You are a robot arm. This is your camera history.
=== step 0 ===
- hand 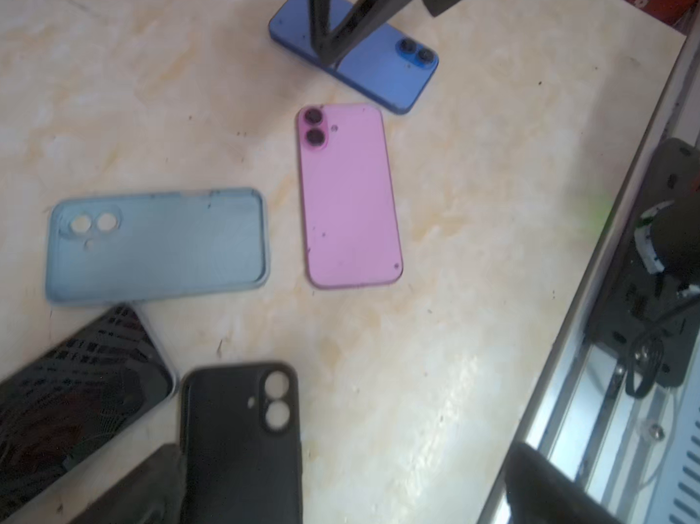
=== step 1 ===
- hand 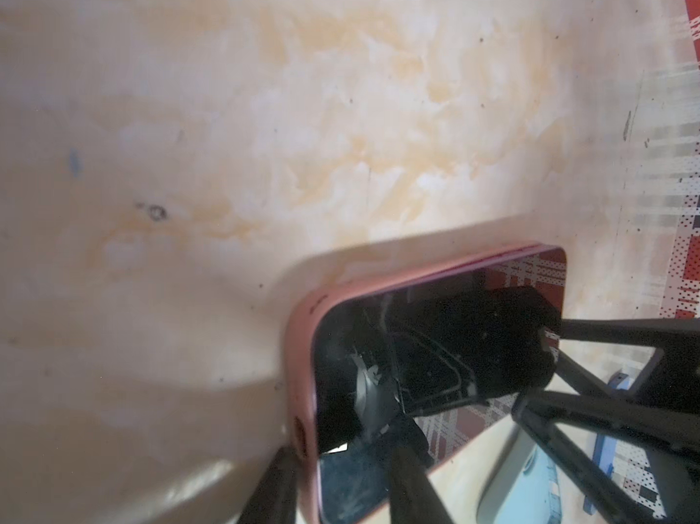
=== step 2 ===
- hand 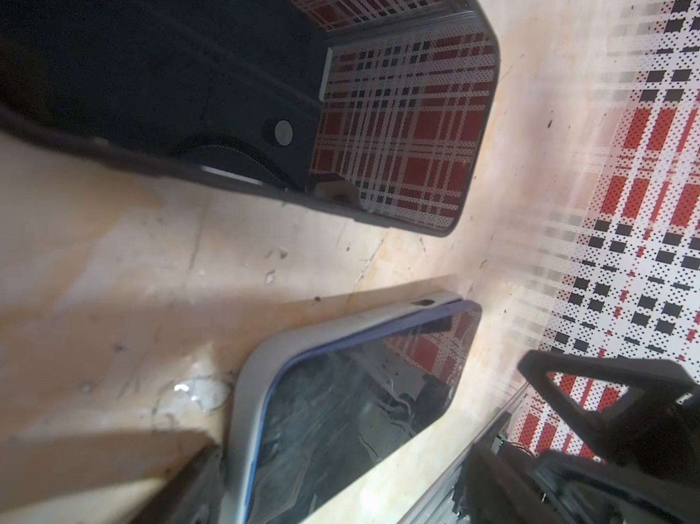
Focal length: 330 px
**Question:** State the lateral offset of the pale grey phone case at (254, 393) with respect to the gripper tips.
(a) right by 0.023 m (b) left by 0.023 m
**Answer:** b

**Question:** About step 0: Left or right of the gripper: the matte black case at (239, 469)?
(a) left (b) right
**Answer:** a

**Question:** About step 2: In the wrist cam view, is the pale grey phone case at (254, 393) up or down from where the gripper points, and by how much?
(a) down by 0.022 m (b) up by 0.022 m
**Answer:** b

